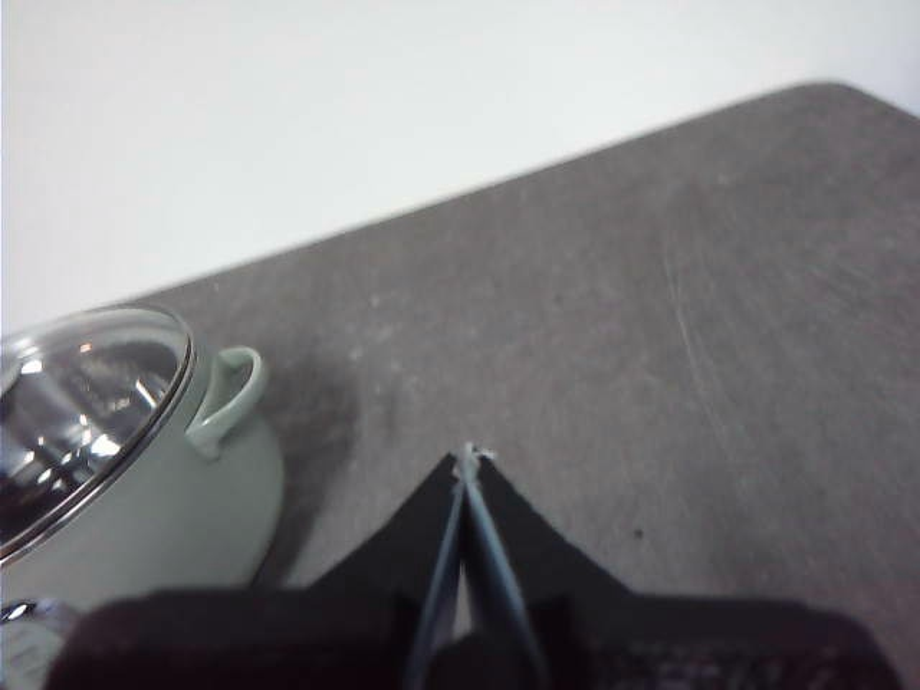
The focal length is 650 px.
fingertip-to-lid seen at (x=91, y=380) distance	39.7 cm
